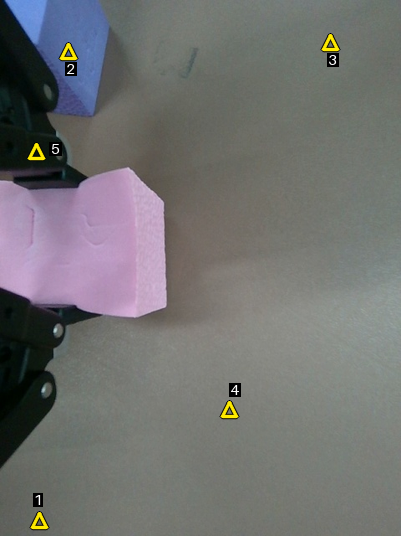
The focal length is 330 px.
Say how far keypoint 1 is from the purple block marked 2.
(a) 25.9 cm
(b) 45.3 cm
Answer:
(a)
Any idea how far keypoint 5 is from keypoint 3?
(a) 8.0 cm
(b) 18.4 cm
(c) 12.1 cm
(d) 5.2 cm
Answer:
(b)
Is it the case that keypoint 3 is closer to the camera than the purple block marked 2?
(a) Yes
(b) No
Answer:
(b)
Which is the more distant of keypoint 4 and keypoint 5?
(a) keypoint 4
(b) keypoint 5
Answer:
(a)
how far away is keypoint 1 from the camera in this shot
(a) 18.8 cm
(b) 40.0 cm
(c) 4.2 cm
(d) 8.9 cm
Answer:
(a)
